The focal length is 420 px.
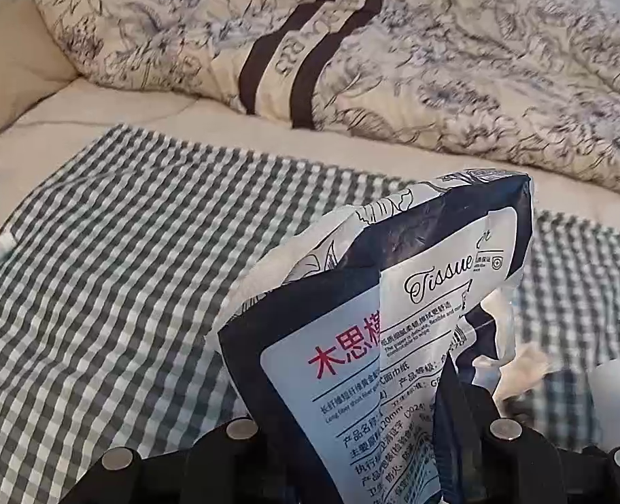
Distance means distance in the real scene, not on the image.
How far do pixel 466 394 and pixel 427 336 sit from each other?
0.018 meters

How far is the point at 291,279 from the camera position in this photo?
95mm

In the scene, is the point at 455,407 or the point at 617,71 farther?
the point at 617,71

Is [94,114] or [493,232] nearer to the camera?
[493,232]

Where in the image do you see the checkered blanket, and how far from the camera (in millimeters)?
(68,296), 332 millimeters

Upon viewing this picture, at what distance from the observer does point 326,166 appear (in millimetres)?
491

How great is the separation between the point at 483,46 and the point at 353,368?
791mm

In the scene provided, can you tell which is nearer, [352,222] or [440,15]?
[352,222]

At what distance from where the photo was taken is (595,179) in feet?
1.662

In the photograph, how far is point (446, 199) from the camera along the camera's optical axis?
110 mm

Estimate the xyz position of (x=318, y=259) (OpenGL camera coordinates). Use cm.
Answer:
(0.2, -0.2, -9.8)

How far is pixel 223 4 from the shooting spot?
704mm

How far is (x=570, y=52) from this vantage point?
654mm

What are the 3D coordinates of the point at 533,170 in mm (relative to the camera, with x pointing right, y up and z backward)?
(320, 119, -537)

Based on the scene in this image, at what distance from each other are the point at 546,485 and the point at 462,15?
2.926 ft

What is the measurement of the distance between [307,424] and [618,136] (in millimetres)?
646

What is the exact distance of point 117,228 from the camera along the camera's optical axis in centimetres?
40.1

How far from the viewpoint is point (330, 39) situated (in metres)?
0.639
